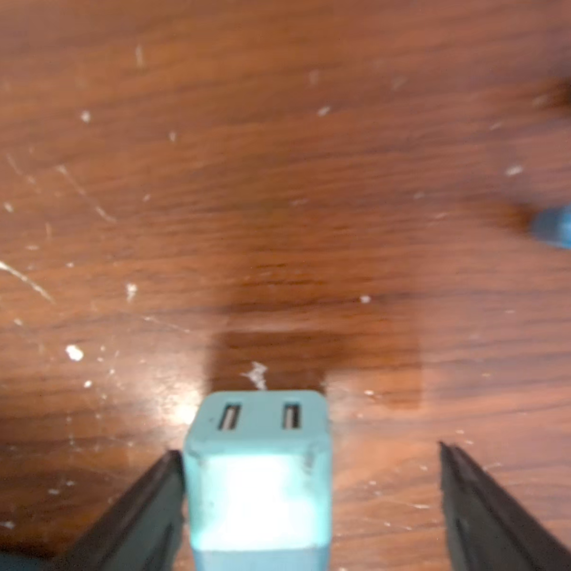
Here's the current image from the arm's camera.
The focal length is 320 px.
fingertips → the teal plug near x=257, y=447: 0.027 m.
